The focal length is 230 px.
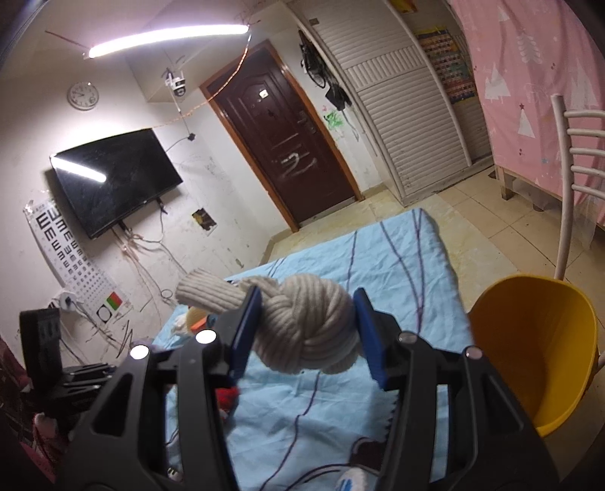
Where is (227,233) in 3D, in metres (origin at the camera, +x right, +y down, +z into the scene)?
(-0.721, -0.039, 2.034)

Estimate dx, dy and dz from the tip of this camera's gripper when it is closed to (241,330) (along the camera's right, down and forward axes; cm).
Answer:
(-2.7, 0.0, -4.6)

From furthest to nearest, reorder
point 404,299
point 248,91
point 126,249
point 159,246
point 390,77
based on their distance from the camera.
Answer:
1. point 248,91
2. point 390,77
3. point 159,246
4. point 126,249
5. point 404,299

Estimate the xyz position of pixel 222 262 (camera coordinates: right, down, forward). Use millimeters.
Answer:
(-686, 199, 1802)

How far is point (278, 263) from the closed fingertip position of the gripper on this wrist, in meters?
0.31

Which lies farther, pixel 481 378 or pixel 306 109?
pixel 306 109

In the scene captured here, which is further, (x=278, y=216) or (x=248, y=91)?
(x=278, y=216)

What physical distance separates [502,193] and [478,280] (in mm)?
773

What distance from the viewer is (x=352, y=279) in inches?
11.02

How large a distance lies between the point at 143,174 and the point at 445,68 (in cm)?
245.6

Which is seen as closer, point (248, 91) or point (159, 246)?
point (159, 246)

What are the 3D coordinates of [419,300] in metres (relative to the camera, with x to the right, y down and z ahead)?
(0.108, 0.059, 0.198)

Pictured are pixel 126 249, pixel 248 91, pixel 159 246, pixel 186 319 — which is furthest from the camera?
pixel 248 91

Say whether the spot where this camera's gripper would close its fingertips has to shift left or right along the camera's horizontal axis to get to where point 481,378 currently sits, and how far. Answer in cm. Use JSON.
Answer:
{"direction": "right", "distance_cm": 5.4}

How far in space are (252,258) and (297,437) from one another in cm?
217.0

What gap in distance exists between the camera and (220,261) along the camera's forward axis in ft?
5.85

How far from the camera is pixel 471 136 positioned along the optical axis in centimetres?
152.3

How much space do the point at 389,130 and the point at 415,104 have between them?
0.32 m

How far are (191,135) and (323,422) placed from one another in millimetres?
2001

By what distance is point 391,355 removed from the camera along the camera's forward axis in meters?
0.07

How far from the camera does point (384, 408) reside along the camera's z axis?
129mm

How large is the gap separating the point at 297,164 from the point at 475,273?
6.584 feet

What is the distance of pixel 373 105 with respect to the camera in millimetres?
1500

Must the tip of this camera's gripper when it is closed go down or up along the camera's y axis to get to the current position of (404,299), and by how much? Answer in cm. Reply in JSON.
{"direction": "down", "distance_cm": 2.4}

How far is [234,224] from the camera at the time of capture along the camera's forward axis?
221.1cm

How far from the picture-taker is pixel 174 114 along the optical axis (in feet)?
6.12

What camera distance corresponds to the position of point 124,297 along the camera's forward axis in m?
0.90
